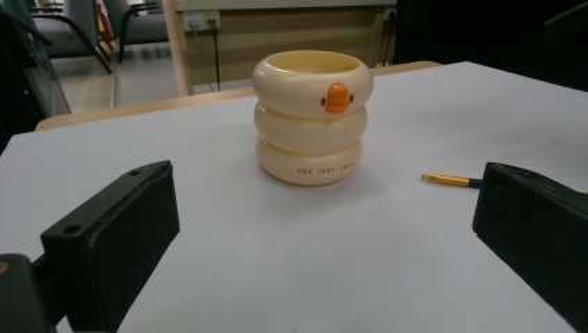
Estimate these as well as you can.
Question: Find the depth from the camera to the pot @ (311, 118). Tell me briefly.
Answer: Depth: 0.23 m.

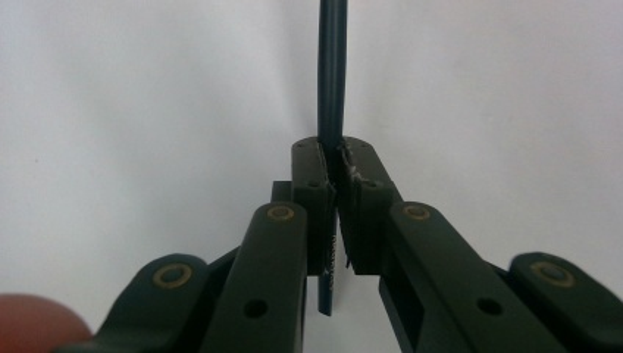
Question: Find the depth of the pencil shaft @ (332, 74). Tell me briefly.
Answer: Depth: 0.10 m.

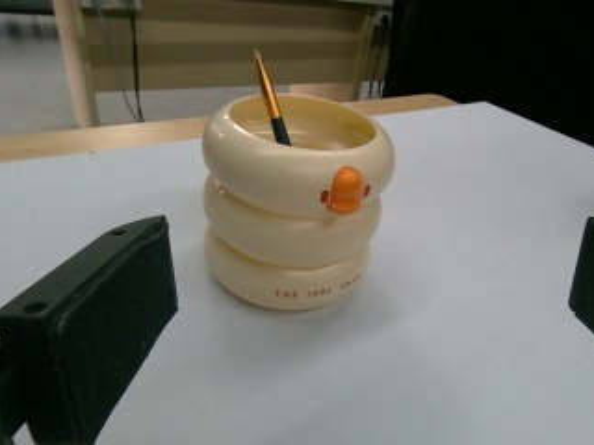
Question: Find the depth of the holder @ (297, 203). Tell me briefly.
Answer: Depth: 0.18 m.

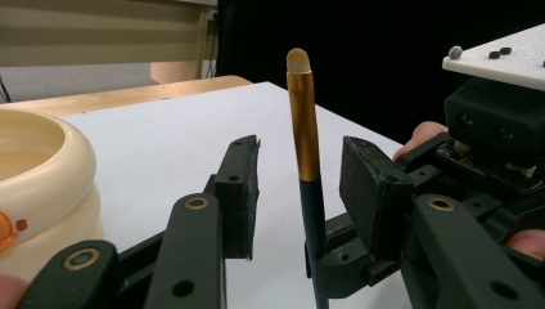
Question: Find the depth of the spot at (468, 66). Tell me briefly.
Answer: Depth: 0.12 m.

